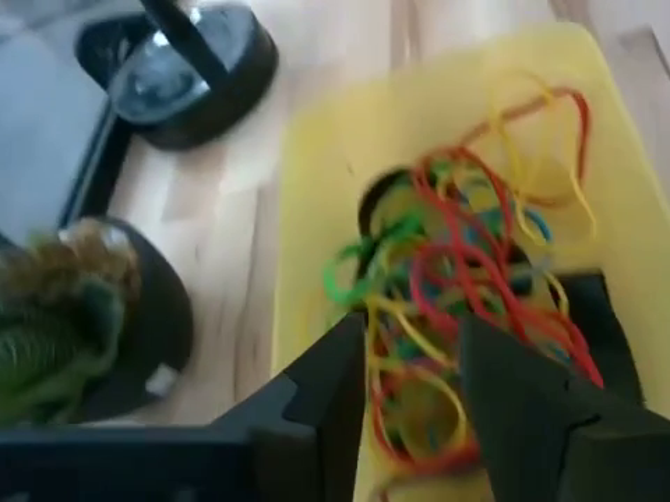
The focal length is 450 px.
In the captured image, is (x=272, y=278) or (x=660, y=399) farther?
(x=272, y=278)

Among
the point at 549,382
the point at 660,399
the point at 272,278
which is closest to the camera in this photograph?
the point at 549,382

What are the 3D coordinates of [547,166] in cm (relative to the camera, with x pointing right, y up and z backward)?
(9.5, 3.8, -19.5)

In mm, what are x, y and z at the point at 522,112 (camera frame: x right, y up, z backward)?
(85, 63, -198)

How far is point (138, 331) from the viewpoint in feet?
0.66

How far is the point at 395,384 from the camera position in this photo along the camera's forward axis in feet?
0.52

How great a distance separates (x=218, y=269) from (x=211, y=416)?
0.08 metres

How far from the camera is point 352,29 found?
32.6 centimetres

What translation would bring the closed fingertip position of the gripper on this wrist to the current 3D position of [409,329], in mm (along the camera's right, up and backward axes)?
(8, -8, -54)

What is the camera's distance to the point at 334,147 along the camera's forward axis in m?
0.22

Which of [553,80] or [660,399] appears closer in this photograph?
[660,399]

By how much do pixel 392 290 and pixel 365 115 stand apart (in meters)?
0.09

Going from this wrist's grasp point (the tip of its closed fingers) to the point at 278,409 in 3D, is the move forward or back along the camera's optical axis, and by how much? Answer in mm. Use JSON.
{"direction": "back", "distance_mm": 46}

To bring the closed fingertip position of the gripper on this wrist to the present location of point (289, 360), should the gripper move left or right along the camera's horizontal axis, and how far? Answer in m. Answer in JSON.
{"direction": "left", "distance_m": 0.034}

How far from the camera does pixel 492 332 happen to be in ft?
0.30

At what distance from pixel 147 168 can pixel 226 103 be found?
0.268ft

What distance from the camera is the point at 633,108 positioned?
21.0 cm

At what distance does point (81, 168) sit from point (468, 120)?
0.28 metres

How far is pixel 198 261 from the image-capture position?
0.28 meters

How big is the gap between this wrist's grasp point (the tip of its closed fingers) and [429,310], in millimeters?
55

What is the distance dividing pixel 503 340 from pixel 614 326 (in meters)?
0.09

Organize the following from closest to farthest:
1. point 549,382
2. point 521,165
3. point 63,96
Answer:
point 549,382
point 521,165
point 63,96

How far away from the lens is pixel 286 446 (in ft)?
0.14

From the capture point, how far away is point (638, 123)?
8.06 inches

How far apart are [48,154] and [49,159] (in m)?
0.05

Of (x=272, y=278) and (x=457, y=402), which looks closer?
(x=457, y=402)

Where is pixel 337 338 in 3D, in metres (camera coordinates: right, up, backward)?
(0.001, -0.017, -0.090)
